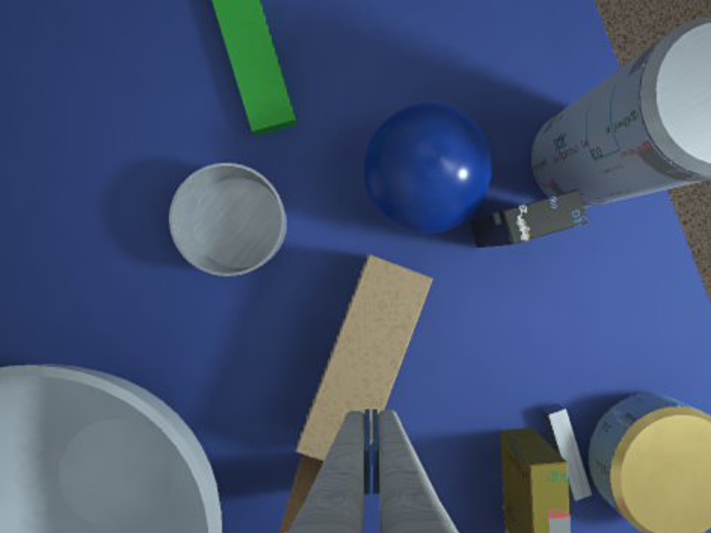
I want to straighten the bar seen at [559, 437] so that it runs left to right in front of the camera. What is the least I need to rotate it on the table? about 72°
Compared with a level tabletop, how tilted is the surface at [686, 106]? about 0°
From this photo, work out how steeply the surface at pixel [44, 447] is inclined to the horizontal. about 45°
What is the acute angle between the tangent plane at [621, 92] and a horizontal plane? about 90°
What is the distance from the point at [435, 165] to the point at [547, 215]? about 64 millimeters
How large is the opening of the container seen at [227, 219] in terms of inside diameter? about 63 millimeters
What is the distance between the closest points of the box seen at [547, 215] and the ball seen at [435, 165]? about 7 millimeters
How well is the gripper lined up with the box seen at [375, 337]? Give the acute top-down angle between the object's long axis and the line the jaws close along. about 69°
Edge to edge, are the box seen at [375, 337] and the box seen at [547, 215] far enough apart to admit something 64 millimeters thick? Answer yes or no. no
